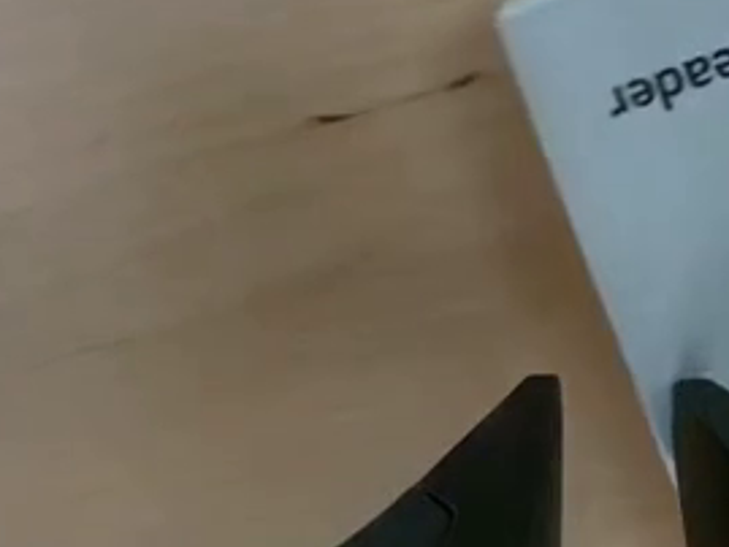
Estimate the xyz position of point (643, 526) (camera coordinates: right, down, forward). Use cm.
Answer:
(4.0, 3.6, 12.0)

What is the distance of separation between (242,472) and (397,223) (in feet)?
0.117

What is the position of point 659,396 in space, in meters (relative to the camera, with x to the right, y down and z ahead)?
(0.036, 0.015, 0.104)

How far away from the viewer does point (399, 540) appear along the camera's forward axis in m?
0.066

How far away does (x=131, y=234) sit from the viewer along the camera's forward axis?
0.104m

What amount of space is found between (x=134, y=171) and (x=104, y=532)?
42 millimetres

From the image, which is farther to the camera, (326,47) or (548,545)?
(326,47)

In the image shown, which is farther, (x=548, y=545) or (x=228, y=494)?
(x=228, y=494)

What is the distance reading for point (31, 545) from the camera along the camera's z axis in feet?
0.356

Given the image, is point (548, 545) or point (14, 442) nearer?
point (548, 545)

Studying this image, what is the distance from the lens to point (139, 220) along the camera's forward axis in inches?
4.09

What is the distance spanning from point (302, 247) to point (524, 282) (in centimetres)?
2.8

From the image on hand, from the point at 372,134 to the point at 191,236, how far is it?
0.024 metres

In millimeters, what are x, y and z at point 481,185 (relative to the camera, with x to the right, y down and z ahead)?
(15, -11, 108)

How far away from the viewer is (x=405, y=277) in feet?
0.359

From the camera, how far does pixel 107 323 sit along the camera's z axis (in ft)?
0.345

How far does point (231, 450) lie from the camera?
11.0 centimetres

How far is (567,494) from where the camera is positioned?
11.7 centimetres

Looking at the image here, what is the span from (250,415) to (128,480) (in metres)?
0.016

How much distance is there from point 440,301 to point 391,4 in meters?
0.036

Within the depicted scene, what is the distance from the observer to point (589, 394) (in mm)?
114
